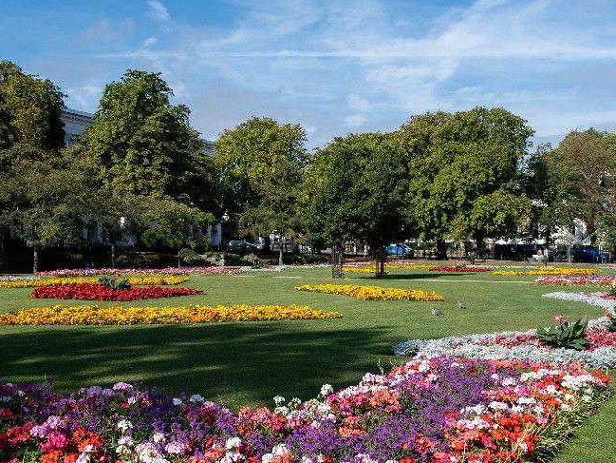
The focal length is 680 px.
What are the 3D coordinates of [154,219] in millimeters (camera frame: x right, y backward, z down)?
(-8755, -38688, -702)

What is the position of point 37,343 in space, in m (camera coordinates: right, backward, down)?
(-4.28, -10.79, 1.77)

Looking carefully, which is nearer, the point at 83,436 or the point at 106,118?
the point at 83,436

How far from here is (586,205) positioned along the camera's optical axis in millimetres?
55756

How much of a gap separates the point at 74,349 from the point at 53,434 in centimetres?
579

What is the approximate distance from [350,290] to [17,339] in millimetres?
11483

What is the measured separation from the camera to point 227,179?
196ft

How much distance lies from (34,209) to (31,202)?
0.73 meters

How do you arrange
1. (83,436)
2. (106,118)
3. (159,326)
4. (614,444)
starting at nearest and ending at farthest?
(83,436) → (614,444) → (159,326) → (106,118)

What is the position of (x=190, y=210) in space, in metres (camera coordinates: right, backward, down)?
(-7.00, -40.40, -1.24)

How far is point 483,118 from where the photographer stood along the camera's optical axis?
54252 millimetres

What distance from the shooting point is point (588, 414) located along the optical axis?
673 cm

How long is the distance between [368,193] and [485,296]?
885cm

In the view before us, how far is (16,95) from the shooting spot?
148 ft

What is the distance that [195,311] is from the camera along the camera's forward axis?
48.8 feet

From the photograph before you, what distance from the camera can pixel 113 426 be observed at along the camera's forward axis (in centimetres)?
519

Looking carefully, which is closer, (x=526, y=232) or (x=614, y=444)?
(x=614, y=444)

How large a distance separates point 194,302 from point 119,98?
32.1m

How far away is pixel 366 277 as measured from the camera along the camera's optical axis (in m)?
31.0

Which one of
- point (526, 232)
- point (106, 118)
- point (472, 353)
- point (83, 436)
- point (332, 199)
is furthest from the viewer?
point (526, 232)

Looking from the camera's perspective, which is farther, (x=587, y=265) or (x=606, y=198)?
(x=606, y=198)

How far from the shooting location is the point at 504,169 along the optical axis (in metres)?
50.6

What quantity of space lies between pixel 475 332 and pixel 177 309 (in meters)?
6.62
